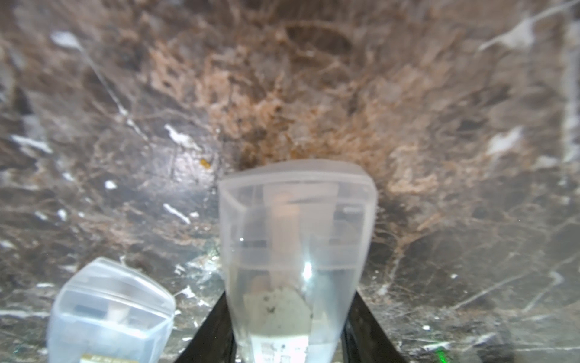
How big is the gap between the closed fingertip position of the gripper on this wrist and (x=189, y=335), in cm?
7.4

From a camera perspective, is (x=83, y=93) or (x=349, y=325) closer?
(x=83, y=93)

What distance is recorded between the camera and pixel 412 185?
0.067 m

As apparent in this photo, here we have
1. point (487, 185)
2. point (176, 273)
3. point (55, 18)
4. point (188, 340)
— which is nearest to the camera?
point (55, 18)

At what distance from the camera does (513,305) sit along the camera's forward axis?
110mm

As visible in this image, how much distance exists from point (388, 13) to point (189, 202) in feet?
0.237

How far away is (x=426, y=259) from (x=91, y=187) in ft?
0.419

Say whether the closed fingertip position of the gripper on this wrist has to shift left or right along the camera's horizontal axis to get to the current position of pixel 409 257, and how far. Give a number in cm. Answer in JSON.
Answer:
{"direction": "right", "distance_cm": 5.0}

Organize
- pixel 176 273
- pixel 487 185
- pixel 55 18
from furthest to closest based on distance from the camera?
pixel 176 273, pixel 487 185, pixel 55 18

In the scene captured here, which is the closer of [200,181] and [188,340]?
[200,181]

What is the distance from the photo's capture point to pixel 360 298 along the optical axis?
8.1cm

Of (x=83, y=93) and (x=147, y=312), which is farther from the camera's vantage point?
(x=147, y=312)

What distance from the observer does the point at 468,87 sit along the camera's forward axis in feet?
0.168

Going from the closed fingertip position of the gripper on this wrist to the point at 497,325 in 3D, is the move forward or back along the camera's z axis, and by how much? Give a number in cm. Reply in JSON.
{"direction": "forward", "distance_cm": 2.7}

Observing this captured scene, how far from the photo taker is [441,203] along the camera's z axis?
0.233 ft

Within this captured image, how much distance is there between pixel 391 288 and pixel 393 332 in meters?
0.049

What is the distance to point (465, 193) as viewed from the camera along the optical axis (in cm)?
6.9

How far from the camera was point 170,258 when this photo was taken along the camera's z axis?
0.271 ft

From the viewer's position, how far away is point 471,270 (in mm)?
92

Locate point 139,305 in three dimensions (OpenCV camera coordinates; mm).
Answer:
(-60, 47, 81)

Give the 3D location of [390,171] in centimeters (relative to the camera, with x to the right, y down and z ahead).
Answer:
(3.2, -0.3, 6.4)

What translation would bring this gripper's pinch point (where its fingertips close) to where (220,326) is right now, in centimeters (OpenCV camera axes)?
(-2.4, -0.4, -2.5)

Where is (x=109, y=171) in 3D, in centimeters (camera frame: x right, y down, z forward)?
(-5.4, -0.3, 6.1)

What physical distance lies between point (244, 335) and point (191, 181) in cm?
5.4

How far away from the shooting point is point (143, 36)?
0.044m

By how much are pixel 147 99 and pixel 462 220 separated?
4.24 inches
